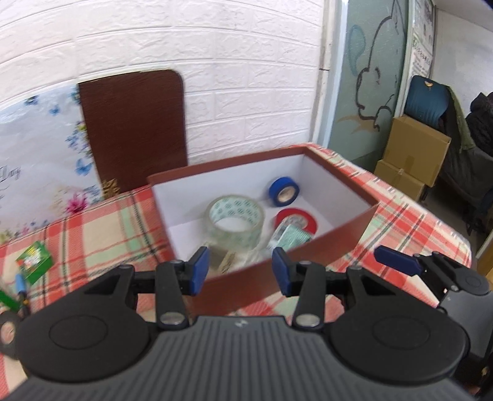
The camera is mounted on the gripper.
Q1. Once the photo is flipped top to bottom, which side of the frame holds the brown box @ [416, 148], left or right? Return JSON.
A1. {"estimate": "right"}

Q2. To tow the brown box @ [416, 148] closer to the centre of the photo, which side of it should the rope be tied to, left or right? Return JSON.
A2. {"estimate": "left"}

